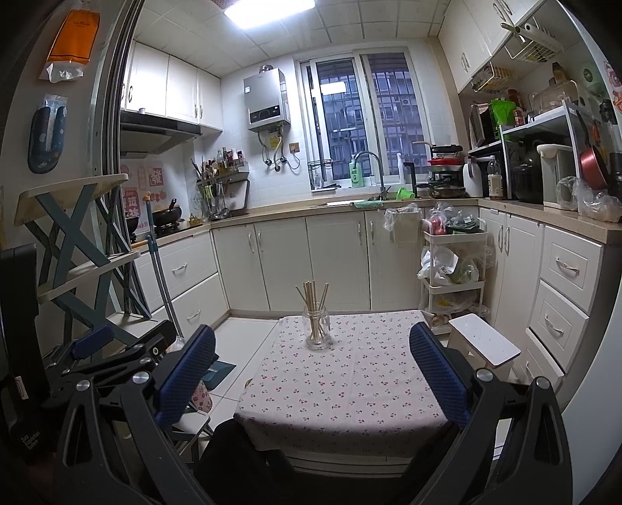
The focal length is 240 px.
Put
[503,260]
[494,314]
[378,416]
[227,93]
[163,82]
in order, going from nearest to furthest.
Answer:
[378,416] → [503,260] → [494,314] → [163,82] → [227,93]

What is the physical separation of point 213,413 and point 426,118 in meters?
2.58

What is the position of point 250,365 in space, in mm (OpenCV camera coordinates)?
(-367, 622, 1292)

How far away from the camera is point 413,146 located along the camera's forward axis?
71.49 inches

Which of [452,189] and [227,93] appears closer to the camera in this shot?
[452,189]

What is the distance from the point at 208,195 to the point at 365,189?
1.43 m

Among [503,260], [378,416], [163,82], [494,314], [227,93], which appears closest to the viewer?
[378,416]

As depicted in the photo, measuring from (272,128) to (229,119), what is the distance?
20.71 inches

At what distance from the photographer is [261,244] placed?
5.428ft

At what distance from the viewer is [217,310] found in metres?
1.75

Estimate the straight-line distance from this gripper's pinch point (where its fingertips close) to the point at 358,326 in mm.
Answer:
720

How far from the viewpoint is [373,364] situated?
23.70 inches

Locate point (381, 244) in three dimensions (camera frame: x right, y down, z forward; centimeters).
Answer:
(42.2, -9.8, 144.7)

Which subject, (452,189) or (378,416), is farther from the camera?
(452,189)

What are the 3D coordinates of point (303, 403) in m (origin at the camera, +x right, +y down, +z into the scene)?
(-0.022, 0.339, 0.494)

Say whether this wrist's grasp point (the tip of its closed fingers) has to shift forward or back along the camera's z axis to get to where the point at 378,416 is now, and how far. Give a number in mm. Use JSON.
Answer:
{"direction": "forward", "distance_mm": 294}

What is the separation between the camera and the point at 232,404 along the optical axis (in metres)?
0.99

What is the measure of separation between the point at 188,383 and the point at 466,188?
5.696 feet

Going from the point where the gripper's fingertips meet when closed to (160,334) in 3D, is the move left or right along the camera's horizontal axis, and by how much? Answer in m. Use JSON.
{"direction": "left", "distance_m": 0.113}

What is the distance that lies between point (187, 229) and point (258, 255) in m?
0.55

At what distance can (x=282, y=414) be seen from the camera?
462mm

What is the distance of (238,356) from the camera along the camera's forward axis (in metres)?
1.39

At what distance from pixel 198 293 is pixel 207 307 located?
15.0 cm

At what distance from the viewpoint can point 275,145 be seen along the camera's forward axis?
1.95 meters

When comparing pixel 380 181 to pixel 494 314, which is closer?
pixel 494 314

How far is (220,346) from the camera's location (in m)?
1.50

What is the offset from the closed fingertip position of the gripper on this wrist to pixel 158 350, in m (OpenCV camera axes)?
(-0.107, 0.026, 0.003)
